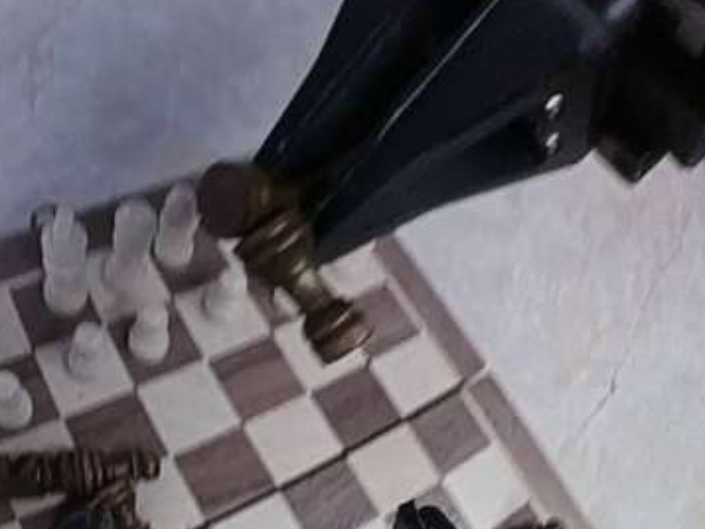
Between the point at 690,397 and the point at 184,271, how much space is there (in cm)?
29.5

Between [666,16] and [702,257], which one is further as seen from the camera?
[702,257]

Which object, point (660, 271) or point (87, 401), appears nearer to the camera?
point (87, 401)

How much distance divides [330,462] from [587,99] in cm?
17.6

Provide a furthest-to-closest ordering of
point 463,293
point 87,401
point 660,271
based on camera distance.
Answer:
point 660,271, point 463,293, point 87,401

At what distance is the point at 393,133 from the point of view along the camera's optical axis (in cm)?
13.6

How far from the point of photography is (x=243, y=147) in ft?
1.20

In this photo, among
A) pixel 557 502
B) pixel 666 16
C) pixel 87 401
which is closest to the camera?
pixel 666 16

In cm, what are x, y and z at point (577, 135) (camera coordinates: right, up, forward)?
(5.4, 2.9, 15.8)

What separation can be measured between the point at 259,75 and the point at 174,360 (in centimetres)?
20.0

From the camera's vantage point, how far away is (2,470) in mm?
208

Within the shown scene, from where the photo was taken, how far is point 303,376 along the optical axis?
281 mm

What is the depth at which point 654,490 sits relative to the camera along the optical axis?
337 mm

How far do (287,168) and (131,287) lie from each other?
0.14 meters

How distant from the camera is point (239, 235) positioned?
140mm

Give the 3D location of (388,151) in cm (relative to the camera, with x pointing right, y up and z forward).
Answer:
(0.7, 2.2, 13.8)

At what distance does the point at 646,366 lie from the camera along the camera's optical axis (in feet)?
1.24

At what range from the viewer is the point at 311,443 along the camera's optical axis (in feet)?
0.88

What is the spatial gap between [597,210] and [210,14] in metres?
0.28

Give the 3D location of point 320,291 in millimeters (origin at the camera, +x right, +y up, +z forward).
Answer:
(-6, -5, 144)

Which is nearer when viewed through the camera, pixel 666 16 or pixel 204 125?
pixel 666 16

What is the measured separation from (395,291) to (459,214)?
93 mm

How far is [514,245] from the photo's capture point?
1.286 ft
